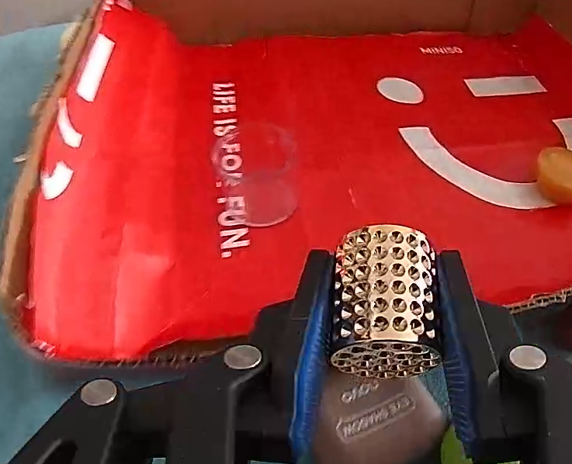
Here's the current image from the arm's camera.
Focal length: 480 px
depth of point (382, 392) 16.8 cm
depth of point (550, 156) 24.1 cm
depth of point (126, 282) 20.0 cm
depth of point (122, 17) 29.4 cm
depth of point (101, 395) 7.9 cm
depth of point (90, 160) 22.6 cm
